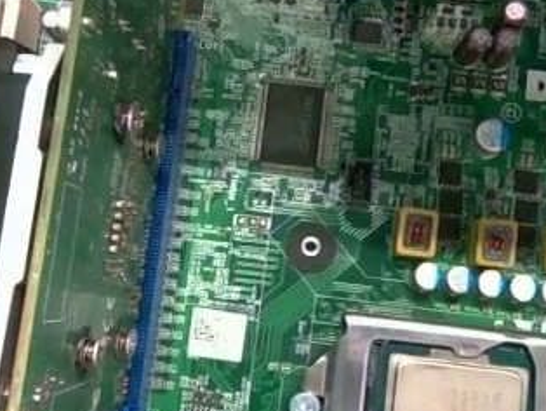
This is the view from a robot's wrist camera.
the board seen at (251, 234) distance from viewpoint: 16.7 cm
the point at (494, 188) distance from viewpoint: 16.7 cm
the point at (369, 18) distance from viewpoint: 17.3 cm
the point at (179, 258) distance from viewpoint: 16.7 cm
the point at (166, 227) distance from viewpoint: 16.2 cm
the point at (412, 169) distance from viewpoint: 16.8 cm
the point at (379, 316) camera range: 16.2 cm
